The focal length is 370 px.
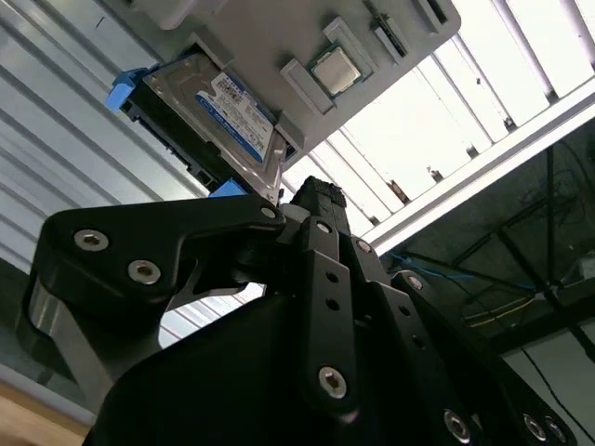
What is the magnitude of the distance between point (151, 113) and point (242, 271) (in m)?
0.128

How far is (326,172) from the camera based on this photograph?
0.378 meters

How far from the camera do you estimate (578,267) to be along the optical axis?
56.64 inches

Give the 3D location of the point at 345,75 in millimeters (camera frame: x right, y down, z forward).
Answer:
(42, -123, 312)

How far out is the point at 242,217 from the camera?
0.108 meters

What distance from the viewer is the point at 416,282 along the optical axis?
122mm

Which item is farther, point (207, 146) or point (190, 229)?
point (207, 146)

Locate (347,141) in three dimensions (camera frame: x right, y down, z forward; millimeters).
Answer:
(50, -77, 361)

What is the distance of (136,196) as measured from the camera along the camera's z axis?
15.78 inches

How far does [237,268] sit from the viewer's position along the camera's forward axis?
110 mm

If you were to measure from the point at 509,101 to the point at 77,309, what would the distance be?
378 millimetres

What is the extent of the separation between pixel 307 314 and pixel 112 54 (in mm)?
342

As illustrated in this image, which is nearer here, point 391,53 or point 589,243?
point 391,53

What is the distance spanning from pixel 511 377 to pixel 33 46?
0.421m

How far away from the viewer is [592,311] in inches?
58.16

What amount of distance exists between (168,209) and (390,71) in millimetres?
279

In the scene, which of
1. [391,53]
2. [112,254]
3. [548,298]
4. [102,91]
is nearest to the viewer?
[112,254]

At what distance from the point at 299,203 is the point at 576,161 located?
142.6 centimetres

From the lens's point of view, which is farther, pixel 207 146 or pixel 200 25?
pixel 200 25

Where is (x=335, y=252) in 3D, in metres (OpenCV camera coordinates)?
(0.012, 0.010, 0.116)

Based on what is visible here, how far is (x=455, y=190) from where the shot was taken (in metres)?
0.384

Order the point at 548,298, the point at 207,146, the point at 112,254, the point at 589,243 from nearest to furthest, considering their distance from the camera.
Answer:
the point at 112,254 < the point at 207,146 < the point at 548,298 < the point at 589,243

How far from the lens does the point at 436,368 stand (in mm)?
81
